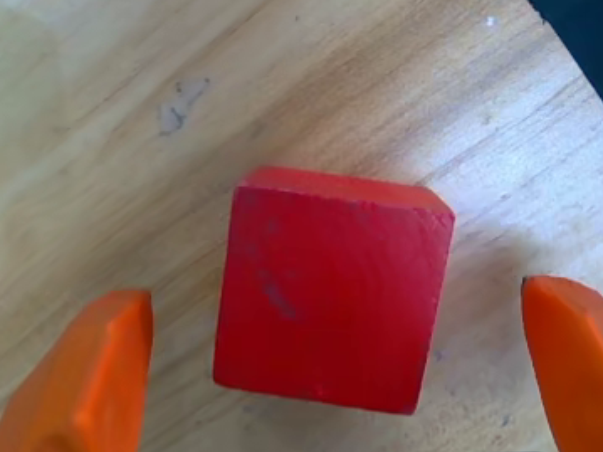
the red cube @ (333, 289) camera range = 12.0 centimeters
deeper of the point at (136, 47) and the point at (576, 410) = the point at (136, 47)
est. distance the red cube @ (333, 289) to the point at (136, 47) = 7.8 centimeters
